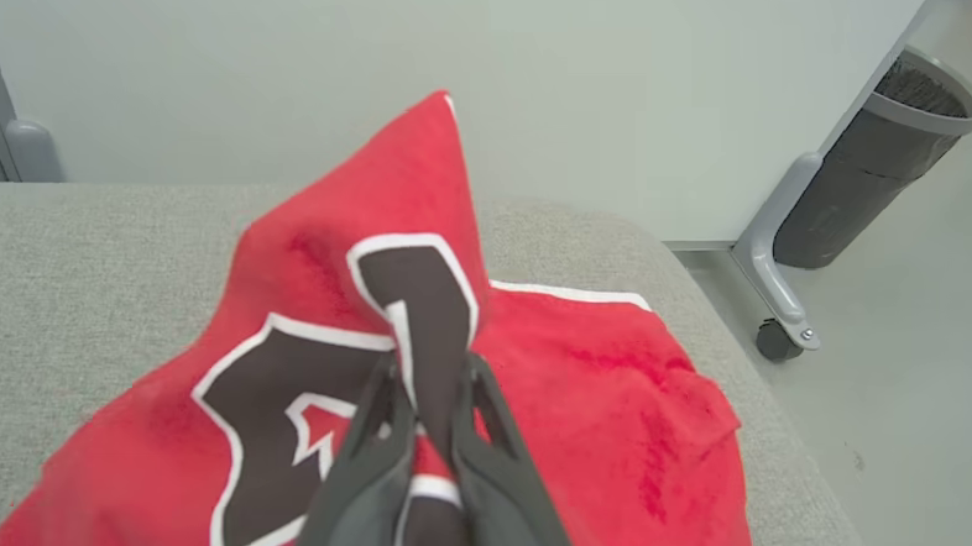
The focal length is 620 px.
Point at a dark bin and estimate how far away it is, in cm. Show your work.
Pixel: (857, 180)
Opposite edges: (805, 267), (952, 72)
Size in the image = sqrt((952 - 805)^2 + (267 - 72)^2) = 244 px
Actual size ≈ 35.9 cm
Distance from the camera = focal length * actual size / size in the image = 620 * 35.9 / 244 = 91.2 cm
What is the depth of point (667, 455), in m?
0.251
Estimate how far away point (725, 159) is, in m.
0.793
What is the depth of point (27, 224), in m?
0.335
